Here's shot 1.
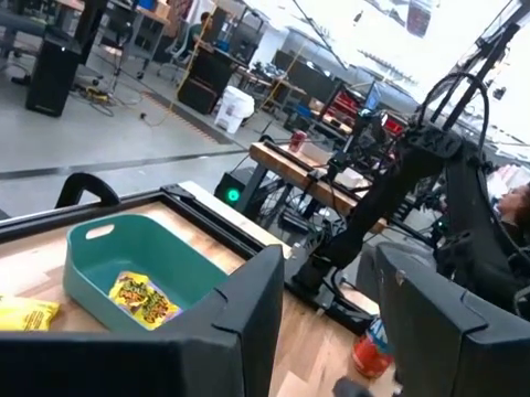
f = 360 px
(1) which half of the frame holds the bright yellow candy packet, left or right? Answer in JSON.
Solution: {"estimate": "left"}
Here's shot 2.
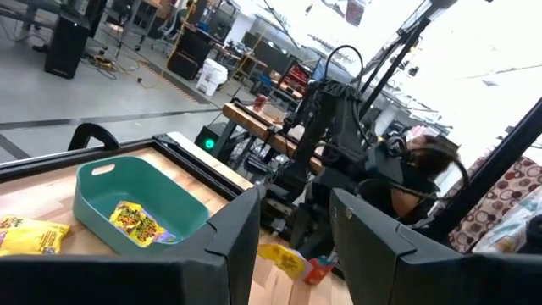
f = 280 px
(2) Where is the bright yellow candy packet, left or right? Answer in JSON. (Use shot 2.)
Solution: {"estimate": "left"}
